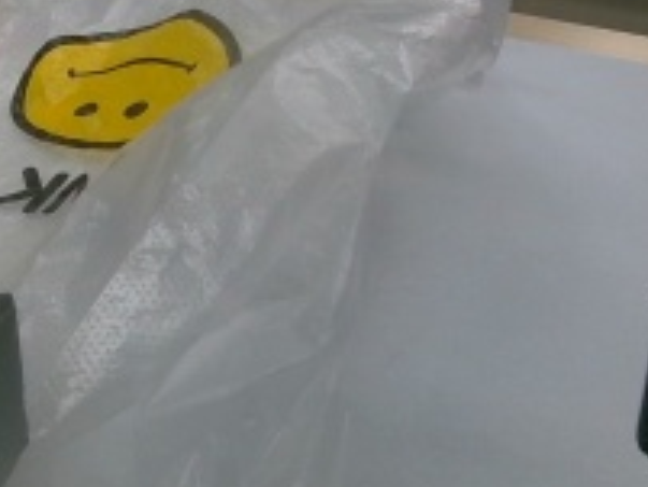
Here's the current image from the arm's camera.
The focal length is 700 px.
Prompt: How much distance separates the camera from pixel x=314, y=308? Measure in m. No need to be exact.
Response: Approximately 0.22m.

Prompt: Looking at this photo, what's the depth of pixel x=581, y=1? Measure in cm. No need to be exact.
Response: It's about 147cm away.

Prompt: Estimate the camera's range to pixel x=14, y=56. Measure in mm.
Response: Pixel x=14, y=56 sits about 350mm away.

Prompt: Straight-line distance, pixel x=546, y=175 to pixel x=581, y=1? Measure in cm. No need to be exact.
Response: About 132cm, straight-line.

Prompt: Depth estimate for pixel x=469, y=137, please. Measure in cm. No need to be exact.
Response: It's 33cm away.

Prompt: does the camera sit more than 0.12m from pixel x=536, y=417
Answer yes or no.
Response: Yes.

